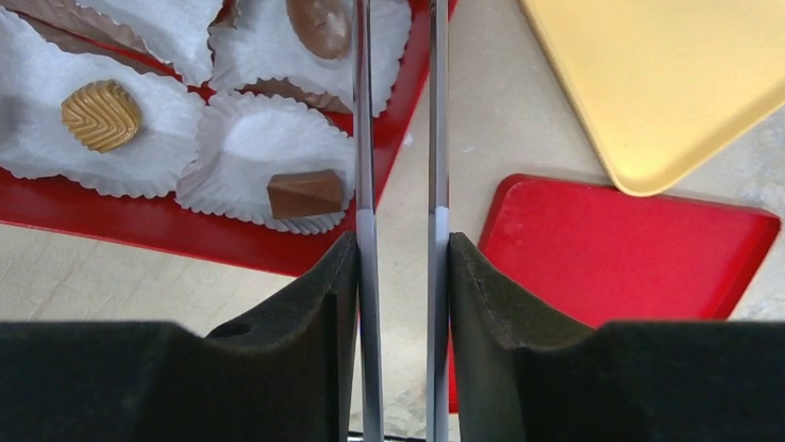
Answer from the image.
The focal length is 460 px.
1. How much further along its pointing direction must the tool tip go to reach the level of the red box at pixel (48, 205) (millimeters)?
33 mm
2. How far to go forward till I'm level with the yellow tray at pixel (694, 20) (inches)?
6.5 in
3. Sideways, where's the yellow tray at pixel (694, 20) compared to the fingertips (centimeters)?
Right: 16.9 cm
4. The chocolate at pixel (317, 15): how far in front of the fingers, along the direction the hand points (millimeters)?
109 mm
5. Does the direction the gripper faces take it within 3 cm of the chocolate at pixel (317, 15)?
Nope
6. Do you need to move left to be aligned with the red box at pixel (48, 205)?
Yep
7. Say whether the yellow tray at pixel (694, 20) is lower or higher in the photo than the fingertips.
Higher
